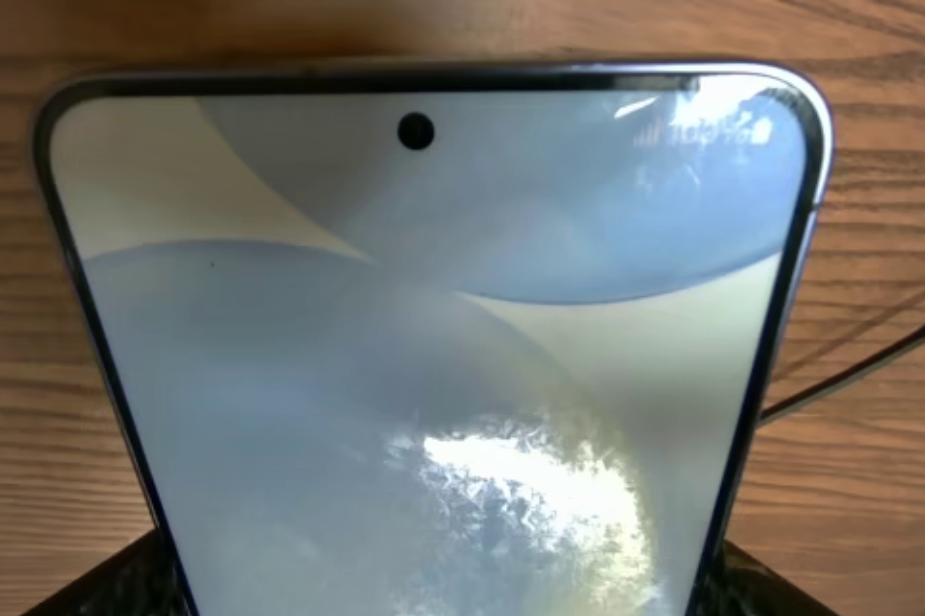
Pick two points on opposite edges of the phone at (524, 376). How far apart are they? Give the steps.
Real span ≈ 7.4 cm
Edge pixels: (105, 379), (768, 375)
Span in pixels = √((768 − 105)² + (379 − 375)²) = 663 px
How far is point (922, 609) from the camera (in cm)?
33.9
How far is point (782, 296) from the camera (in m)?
0.06
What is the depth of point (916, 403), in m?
0.24
